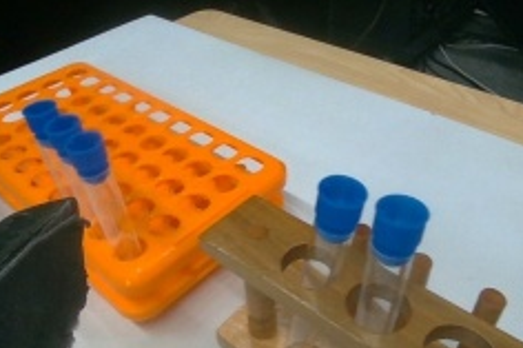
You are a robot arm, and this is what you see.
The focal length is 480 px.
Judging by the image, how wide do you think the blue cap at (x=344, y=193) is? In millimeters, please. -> Approx. 14mm
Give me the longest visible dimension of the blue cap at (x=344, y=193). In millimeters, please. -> Approx. 22mm
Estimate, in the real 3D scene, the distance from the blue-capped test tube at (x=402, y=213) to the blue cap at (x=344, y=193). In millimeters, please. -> Approx. 19mm
